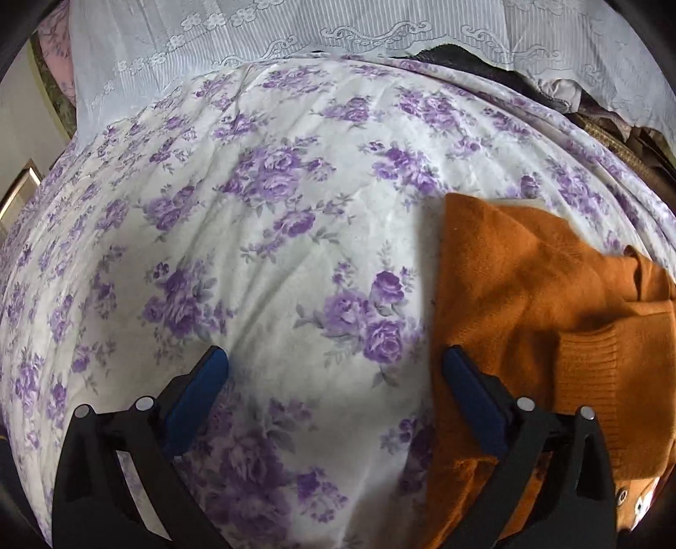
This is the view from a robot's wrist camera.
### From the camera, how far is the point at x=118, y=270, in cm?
~12.7cm

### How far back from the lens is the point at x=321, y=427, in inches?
~3.3in

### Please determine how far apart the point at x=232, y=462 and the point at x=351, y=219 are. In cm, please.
~12.4cm

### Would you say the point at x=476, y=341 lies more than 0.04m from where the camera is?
yes

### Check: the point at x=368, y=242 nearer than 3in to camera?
no

